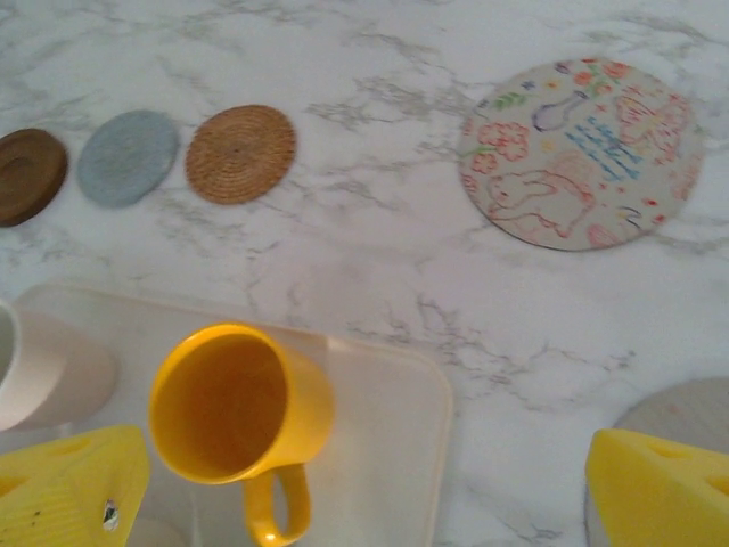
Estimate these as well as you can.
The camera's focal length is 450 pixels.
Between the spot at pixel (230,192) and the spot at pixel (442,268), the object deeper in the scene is the spot at pixel (230,192).
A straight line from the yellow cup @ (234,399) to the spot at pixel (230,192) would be 18.2 cm long.
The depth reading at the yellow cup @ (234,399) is 31.4 cm.
